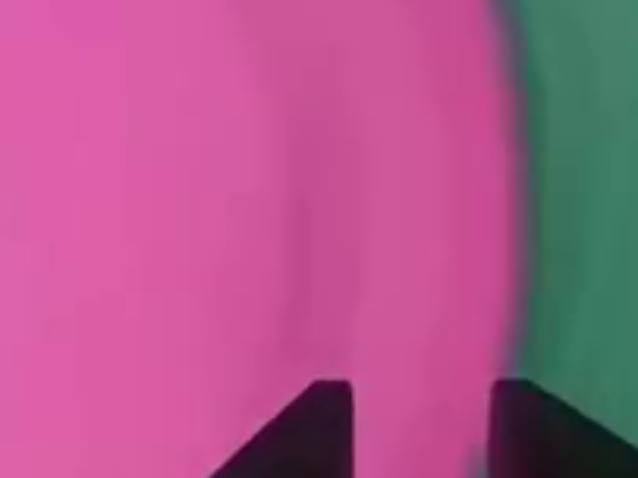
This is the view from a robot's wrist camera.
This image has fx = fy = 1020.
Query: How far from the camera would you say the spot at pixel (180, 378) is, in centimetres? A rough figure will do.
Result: 17
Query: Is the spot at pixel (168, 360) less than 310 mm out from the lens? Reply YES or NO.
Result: YES
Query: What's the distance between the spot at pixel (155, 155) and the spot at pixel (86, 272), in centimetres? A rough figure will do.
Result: 2
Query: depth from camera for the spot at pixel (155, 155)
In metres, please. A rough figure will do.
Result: 0.17
